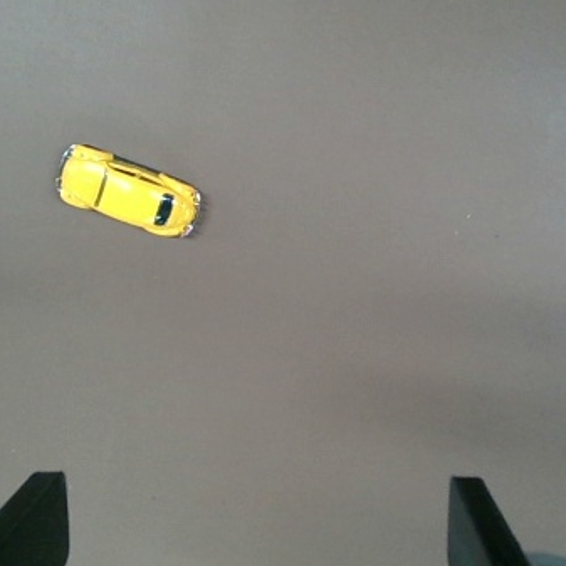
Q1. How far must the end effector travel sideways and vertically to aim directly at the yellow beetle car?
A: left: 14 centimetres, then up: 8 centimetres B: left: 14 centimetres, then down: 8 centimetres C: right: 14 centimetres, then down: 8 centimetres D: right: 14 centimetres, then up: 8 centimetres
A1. A: left: 14 centimetres, then up: 8 centimetres

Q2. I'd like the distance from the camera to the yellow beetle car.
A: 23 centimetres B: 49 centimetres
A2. B: 49 centimetres

